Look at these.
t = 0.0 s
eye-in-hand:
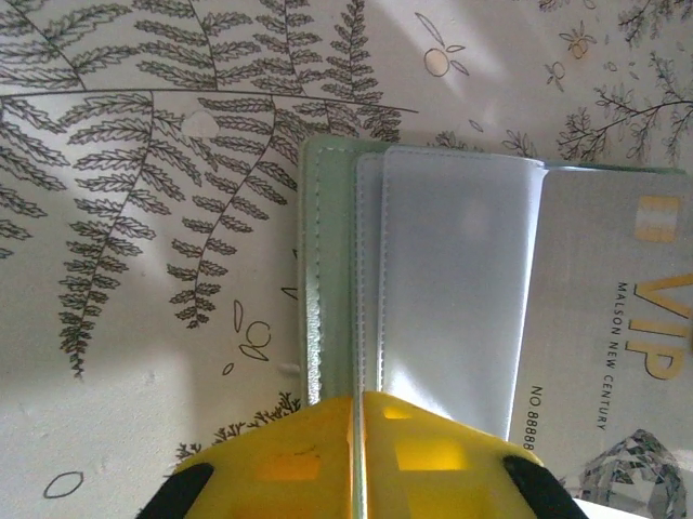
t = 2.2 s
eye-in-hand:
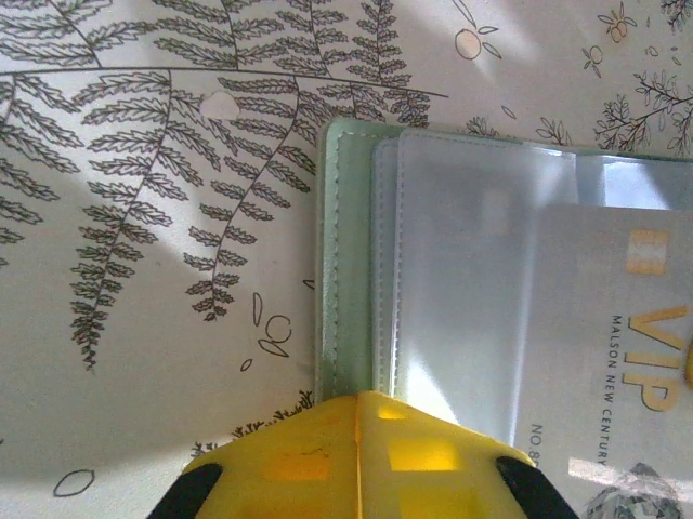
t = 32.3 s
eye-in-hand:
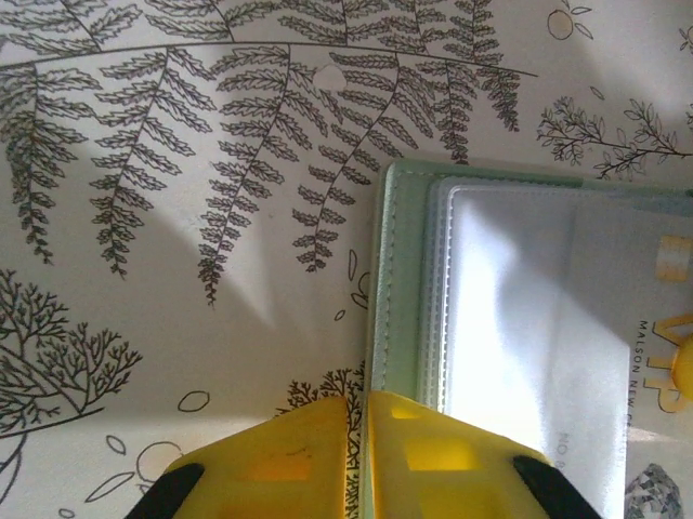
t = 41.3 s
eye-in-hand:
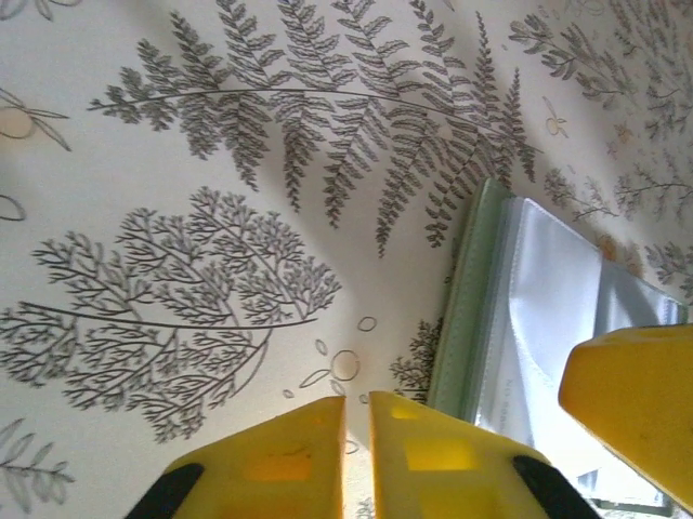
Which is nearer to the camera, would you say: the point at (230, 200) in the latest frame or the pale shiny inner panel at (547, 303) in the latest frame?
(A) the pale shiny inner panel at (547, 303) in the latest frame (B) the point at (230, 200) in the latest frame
B
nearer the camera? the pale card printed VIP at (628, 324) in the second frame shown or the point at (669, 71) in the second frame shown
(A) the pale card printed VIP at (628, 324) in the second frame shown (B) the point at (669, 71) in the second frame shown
A
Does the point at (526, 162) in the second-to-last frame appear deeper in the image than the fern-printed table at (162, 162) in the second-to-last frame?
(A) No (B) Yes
B
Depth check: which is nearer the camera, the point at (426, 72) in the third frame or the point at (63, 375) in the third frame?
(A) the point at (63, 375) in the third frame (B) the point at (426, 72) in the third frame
A
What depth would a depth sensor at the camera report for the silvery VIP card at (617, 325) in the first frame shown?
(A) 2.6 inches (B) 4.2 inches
B
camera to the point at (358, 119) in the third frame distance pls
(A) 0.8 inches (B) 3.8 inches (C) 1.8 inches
B
